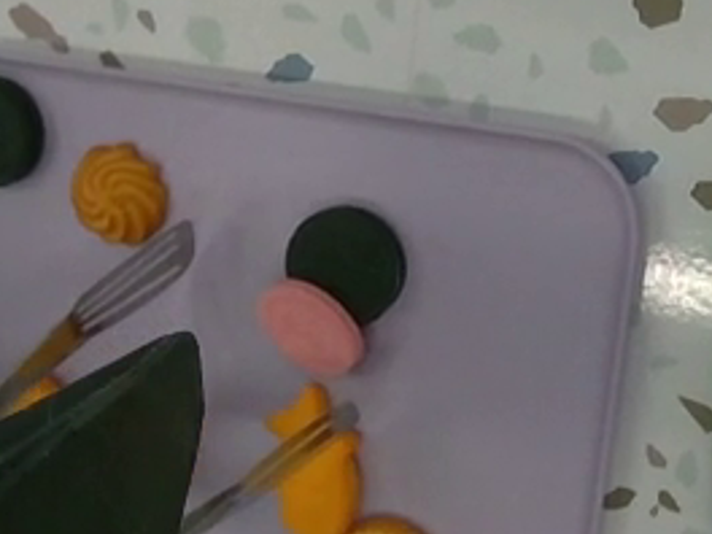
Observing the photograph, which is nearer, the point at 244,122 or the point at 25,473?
the point at 25,473

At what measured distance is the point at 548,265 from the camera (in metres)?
0.383

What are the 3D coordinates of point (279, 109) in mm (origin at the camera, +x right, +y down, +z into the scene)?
(-29, -61, 415)

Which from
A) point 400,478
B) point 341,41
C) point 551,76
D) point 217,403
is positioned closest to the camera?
point 551,76

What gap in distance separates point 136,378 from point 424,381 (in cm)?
28.8

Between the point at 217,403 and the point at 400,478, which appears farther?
the point at 217,403

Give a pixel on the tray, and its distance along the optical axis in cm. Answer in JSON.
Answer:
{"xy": [494, 244], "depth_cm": 39.0}

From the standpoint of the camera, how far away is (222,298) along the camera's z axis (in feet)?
1.452

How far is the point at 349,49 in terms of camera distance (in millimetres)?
399

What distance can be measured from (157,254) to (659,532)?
228 millimetres

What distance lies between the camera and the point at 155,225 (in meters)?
0.444

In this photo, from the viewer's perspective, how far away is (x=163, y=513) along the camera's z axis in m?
0.139

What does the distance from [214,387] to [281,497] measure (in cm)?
5.4

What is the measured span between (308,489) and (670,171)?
18.7 centimetres

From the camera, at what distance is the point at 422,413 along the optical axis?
16.41 inches

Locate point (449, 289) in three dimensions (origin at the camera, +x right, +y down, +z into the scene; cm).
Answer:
(3.6, 0.9, 40.1)

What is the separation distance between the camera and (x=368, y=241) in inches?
15.73

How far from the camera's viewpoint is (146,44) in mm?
435
